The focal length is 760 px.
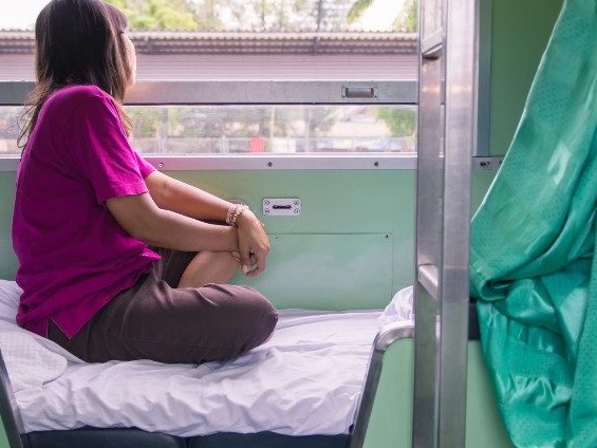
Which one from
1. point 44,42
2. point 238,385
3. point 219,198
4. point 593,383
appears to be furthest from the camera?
point 219,198

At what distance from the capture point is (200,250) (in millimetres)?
2419

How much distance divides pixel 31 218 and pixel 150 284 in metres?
0.39

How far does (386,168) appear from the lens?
9.65 feet

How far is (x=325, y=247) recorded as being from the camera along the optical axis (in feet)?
9.70

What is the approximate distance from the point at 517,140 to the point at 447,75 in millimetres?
240

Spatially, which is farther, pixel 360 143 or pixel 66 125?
pixel 360 143

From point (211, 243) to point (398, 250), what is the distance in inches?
34.7

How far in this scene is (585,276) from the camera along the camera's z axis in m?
1.54

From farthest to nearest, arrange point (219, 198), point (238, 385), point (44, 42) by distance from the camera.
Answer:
point (219, 198)
point (44, 42)
point (238, 385)

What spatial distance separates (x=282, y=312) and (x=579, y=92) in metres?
1.66

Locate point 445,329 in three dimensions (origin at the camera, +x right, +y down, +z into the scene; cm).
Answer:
(28, 20, 146)

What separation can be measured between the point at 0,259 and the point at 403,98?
1.68 metres

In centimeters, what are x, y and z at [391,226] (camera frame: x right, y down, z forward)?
(36, 1, 296)

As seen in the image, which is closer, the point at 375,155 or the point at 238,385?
the point at 238,385

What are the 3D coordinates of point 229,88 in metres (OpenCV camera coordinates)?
(-0.27, -0.53, 3.00)

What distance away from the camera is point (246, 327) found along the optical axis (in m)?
2.12

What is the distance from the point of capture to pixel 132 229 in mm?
2148

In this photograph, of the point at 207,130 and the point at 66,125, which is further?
the point at 207,130

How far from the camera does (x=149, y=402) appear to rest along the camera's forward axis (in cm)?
187

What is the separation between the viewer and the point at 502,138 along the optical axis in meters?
2.96

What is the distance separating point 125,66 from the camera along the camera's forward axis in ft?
8.21

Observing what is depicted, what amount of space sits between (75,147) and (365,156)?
1217 millimetres
